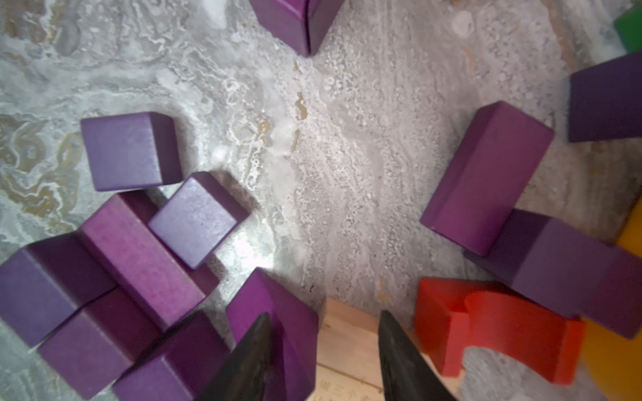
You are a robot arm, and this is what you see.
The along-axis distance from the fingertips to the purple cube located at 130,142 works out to 3.1 cm.
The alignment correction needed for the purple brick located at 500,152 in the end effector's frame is 7.6 cm right and 6.0 cm up.
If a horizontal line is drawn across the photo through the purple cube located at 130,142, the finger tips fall below it.
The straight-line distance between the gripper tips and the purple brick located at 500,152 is 10.2 cm.
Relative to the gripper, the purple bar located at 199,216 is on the left.
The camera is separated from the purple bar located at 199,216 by 9.9 cm.
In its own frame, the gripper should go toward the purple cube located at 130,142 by 8.2 cm left and 6.4 cm up.
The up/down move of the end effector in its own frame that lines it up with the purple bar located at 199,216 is 3.6 cm up.
